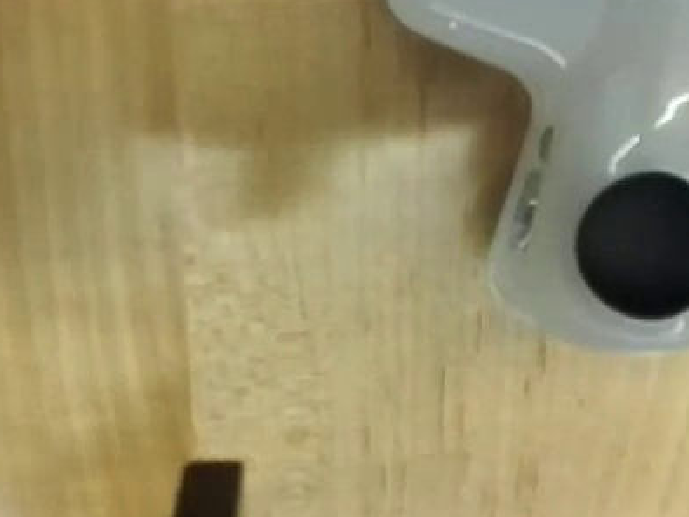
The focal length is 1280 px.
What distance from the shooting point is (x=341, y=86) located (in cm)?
22.1

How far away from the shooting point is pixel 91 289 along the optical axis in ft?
0.764

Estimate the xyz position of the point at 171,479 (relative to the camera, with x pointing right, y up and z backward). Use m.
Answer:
(-0.034, -0.043, -0.246)

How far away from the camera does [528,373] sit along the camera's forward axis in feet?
0.784

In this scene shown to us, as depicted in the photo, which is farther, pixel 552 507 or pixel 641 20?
pixel 552 507

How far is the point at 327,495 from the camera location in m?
0.248

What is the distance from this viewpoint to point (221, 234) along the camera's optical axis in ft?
0.753

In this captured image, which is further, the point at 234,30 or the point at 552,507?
the point at 552,507

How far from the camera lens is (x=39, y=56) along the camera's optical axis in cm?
21.9

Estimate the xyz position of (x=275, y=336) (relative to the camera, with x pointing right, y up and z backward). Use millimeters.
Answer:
(-13, -15, -236)

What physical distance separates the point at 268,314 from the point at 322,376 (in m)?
0.016

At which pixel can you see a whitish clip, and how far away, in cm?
(627,72), 19.1 cm

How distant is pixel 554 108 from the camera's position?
0.653ft

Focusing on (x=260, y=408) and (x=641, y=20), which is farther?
(x=260, y=408)

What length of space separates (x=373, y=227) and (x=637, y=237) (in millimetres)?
58

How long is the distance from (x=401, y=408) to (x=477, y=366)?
17 mm

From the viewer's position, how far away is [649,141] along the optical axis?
18.9 centimetres

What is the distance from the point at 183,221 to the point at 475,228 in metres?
0.052
